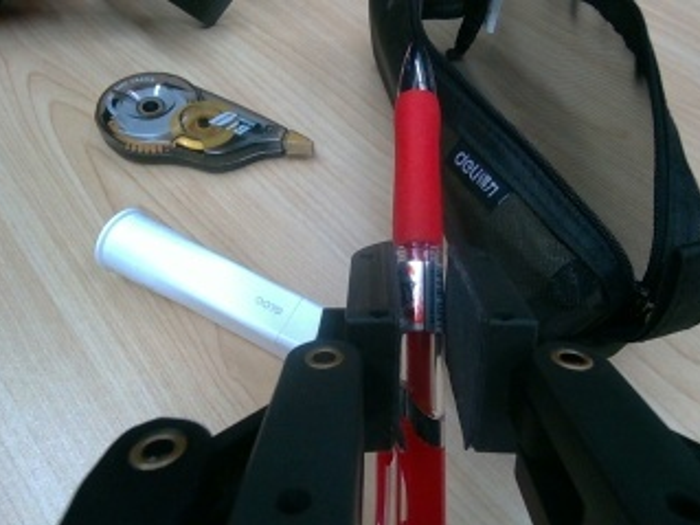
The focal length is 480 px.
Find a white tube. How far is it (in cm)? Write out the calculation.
Location: (145, 251)
Opposite edges: (195, 308), (221, 257)
Apparent size = sqrt((221 - 195)^2 + (308 - 257)^2) = 57 px
Physical size ≈ 2.1 cm
Depth = focal length * physical size / apparent size = 480 * 2.1 / 57 = 17.7 cm
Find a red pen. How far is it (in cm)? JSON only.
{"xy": [409, 466], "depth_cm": 9.4}
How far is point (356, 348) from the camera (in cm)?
7.9
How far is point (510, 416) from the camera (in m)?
0.08
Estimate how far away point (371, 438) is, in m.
0.08
